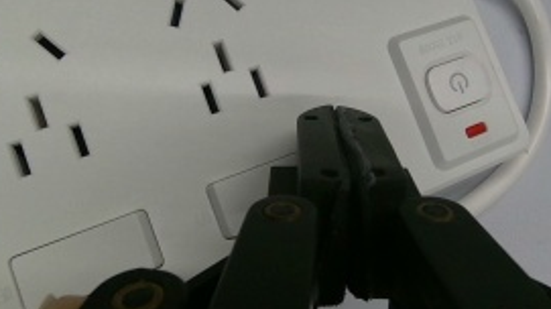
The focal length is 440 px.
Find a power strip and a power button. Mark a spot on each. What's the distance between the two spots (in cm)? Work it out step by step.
Power strip: pixel (98, 84), depth ≈ 10.3 cm
Power button: pixel (456, 78), depth ≈ 12.1 cm
Offset in the image plane ≈ 9.0 cm
Depth offset = 12.1 - 10.3 = 1.8 cm
Total distance = √(offset in the image plane² + depth offset²) = √(9.0² + 1.8²) = 9.2 cm
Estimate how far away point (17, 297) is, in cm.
9.3
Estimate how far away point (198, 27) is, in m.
0.11
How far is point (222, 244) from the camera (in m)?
0.10
